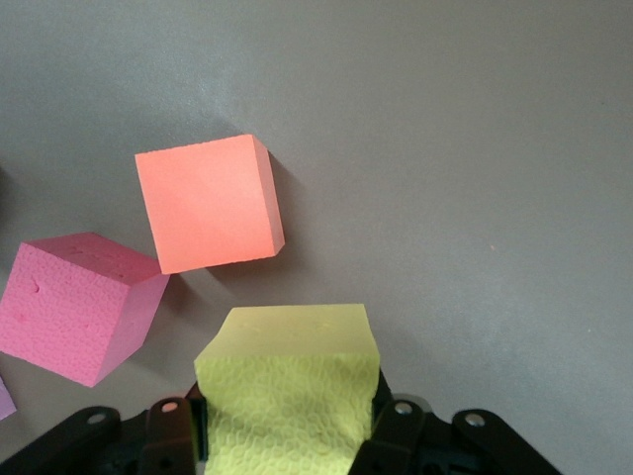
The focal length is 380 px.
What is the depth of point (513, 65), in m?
0.24
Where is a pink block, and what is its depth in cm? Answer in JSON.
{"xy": [80, 302], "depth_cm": 19.6}
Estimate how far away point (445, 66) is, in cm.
24.2
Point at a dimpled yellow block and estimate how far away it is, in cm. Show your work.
Position in the image: (287, 375)
Edges: (203, 393), (376, 388)
Span in pixels = sqrt((376 - 203)^2 + (393 - 388)^2) = 173 px
Actual span: about 5.7 cm
Depth = focal length * actual span / span in pixels = 380 * 5.7 / 173 = 12.5 cm
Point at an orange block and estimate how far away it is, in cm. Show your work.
Position in the image: (210, 195)
Edges: (199, 143), (221, 263)
Span in pixels = sqrt((221 - 199)^2 + (263 - 143)^2) = 122 px
Actual span: about 6.0 cm
Depth = focal length * actual span / span in pixels = 380 * 6.0 / 122 = 18.7 cm
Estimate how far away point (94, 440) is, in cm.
10.1
